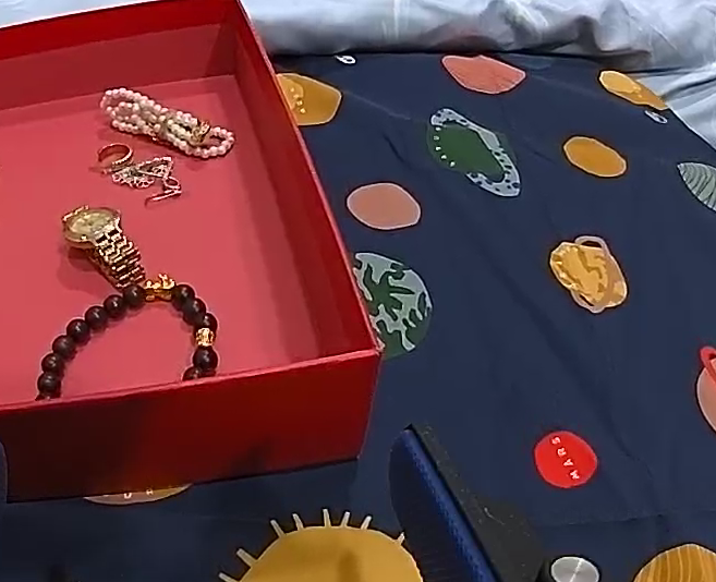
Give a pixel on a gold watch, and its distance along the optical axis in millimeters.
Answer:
[106, 240], 232 millimeters

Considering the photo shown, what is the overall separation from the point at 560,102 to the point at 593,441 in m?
0.21

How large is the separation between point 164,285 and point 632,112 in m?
0.28

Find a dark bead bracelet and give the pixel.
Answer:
(130,337)

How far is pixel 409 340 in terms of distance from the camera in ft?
0.75

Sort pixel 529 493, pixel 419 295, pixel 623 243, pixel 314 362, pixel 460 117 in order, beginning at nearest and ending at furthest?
1. pixel 314 362
2. pixel 529 493
3. pixel 419 295
4. pixel 623 243
5. pixel 460 117

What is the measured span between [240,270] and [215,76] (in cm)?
14.7

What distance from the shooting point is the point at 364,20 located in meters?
0.36

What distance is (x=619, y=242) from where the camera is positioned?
0.906 ft

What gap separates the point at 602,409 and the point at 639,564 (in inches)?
2.18

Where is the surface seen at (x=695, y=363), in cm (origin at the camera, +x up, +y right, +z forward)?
(-2.7, 13.0, 23.3)

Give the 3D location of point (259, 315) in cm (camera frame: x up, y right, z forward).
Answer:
(-0.8, -3.4, 23.2)

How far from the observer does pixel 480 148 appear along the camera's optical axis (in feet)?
1.03

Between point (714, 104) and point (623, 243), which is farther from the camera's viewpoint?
point (714, 104)

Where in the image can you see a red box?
(17, 449)

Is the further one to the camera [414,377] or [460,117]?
[460,117]

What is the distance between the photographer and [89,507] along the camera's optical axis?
0.17 m

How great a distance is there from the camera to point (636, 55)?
406mm

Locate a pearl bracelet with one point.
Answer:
(169, 122)

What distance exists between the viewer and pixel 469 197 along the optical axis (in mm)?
287

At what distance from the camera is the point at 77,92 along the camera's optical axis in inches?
12.76
